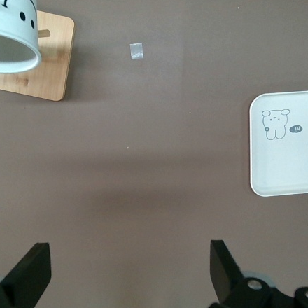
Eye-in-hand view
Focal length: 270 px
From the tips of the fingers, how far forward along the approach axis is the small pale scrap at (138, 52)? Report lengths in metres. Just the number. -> 0.390
